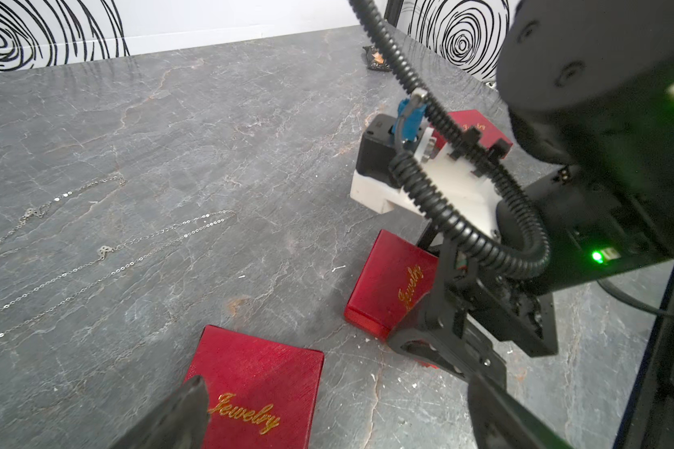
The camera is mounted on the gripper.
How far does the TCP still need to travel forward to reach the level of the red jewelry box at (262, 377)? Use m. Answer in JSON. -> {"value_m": 0.055}
